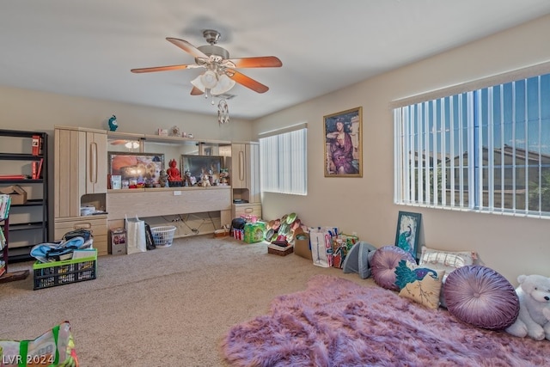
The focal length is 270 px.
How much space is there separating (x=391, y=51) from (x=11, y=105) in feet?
16.5

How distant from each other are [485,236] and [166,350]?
2.90 metres

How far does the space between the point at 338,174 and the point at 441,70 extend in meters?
1.77

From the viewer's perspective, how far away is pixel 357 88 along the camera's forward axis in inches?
145

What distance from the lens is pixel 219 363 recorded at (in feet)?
5.46

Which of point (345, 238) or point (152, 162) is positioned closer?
point (345, 238)

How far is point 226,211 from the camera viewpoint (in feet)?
17.5

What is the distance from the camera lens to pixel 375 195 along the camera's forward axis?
349cm

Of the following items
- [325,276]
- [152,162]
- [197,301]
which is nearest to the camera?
[197,301]

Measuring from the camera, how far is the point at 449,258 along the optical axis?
266 centimetres

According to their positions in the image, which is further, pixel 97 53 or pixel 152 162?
pixel 152 162

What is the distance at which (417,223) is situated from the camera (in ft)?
10.0

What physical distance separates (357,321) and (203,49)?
2.57 metres

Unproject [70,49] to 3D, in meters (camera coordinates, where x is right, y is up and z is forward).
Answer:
(-2.03, 1.33, 2.64)

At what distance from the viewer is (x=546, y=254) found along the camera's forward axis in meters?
2.18

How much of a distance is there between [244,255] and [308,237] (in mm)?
967

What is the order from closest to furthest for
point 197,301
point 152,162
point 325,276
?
point 197,301
point 325,276
point 152,162

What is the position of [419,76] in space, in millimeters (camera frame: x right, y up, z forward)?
(1625, 1205, 2988)

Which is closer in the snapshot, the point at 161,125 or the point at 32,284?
the point at 32,284

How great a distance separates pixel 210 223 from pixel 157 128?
82.7 inches

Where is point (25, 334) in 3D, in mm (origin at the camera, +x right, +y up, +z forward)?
(-1843, -1117, 1967)

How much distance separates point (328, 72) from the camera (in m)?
3.29

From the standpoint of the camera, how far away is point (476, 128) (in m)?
2.59
